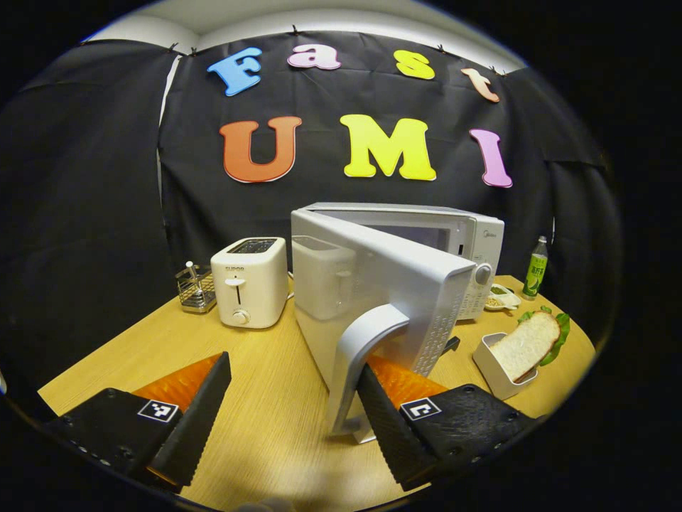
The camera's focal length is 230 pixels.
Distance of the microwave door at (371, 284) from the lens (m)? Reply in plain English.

From where the picture was taken, the microwave door at (371, 284) is about 0.157 metres away.

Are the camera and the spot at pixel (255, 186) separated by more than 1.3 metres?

no

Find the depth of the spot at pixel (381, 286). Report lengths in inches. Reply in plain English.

Seen from the camera, the spot at pixel (381, 286) lies at a depth of 5.7 inches.

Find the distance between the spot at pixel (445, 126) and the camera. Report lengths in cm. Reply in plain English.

The spot at pixel (445, 126) has a depth from the camera of 70.8 centimetres.

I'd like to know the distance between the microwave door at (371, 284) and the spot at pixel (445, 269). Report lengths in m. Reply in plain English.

distance from the microwave door at (371, 284) to the spot at pixel (445, 269) is roughly 0.062 metres

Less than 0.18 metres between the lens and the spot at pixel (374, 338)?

yes

